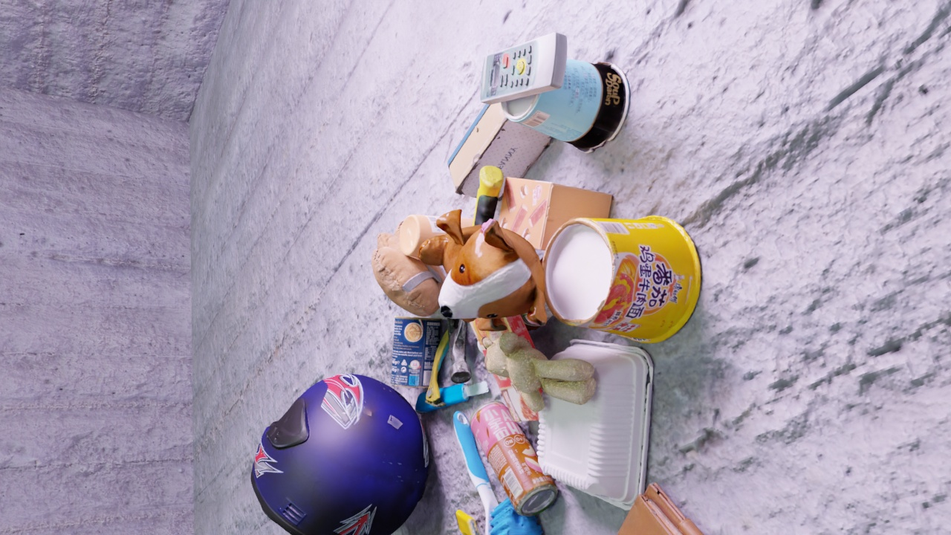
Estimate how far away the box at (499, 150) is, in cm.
91.5
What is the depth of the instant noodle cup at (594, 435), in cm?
75.6
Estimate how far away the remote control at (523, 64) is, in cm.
74.4
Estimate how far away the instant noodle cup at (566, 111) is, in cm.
79.8
